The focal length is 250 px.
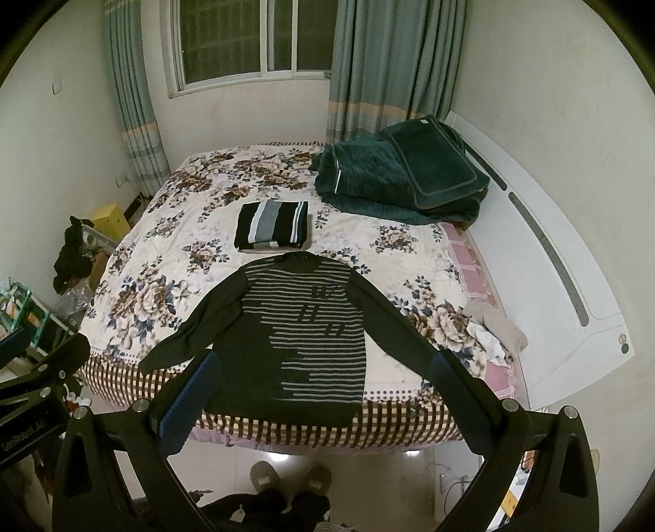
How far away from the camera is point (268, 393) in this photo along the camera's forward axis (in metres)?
0.553

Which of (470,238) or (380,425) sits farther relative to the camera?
(470,238)

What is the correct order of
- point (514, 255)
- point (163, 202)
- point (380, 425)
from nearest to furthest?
point (380, 425)
point (514, 255)
point (163, 202)

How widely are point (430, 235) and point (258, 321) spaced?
0.781 m

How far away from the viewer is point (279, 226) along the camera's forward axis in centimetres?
84.4

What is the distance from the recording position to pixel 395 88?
3.951ft

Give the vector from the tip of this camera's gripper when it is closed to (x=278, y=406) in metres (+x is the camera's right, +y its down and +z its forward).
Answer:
(-0.121, 0.283, 0.407)

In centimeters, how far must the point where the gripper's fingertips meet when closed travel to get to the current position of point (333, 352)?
54.1

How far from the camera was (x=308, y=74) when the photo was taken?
4.117ft

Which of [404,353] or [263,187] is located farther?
[263,187]

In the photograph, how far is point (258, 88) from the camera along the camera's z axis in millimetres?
1282

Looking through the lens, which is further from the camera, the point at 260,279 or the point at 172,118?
the point at 172,118

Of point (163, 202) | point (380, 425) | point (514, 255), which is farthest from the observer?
point (163, 202)

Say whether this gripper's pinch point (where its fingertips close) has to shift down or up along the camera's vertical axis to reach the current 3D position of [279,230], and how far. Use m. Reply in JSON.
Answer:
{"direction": "up", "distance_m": 0.192}

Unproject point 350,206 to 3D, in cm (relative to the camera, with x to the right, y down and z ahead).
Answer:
(10.1, -30.0, 105.2)

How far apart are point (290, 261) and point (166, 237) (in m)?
0.595

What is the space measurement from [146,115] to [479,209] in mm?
2291

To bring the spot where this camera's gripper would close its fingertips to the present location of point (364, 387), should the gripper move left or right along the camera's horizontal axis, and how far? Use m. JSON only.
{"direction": "right", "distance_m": 0.093}

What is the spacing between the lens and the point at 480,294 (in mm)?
820

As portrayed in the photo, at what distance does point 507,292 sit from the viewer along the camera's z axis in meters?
0.801

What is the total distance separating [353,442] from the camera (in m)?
0.515

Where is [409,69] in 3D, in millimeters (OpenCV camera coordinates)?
(506, -1276, 1073)

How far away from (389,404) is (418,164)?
96.0 centimetres

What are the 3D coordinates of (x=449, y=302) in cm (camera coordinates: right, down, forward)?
(42.0, 9.3, 78.1)

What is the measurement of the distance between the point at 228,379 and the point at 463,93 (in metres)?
1.843

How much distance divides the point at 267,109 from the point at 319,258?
4.248 ft

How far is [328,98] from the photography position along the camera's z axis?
1355 millimetres
